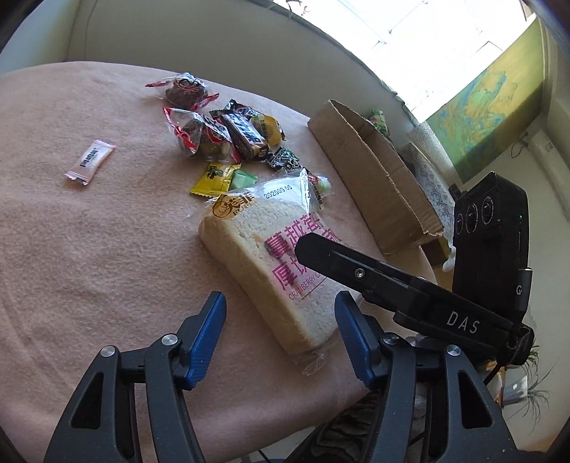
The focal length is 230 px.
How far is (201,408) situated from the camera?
8.3 cm

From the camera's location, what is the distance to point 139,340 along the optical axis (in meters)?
0.086

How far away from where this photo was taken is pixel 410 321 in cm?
7.4

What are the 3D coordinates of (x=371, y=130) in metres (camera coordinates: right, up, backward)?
(0.177, 0.208, -0.405)

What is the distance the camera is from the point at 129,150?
0.138 m

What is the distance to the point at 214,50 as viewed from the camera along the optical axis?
48.0 centimetres

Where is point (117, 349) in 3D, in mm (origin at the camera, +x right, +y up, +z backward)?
(-65, -46, -61)

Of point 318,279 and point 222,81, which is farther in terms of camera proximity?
point 222,81

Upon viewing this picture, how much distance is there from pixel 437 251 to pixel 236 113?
1.511m

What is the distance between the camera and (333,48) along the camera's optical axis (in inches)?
22.27

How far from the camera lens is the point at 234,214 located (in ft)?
0.395

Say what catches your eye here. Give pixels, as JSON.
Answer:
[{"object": "small pink sachet", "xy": [91, 161]}]

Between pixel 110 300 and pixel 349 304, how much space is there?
0.122 metres

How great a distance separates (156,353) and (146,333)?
3.7 centimetres

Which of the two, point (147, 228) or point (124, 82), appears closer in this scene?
point (147, 228)

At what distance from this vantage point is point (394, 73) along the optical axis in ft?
4.593

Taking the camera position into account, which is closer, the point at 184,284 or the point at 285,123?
the point at 184,284

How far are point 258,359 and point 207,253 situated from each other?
0.072 m
